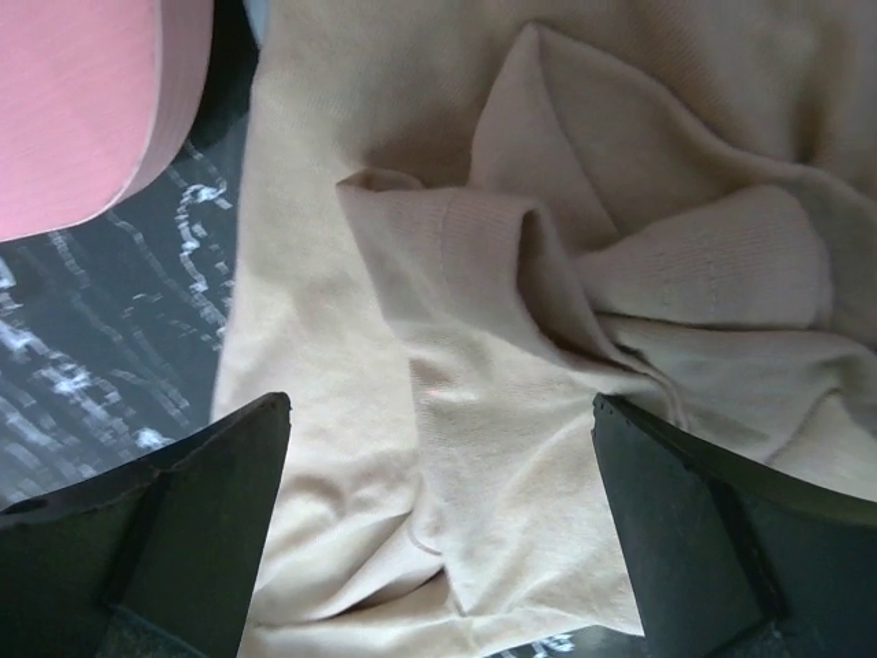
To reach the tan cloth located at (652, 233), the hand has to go right.
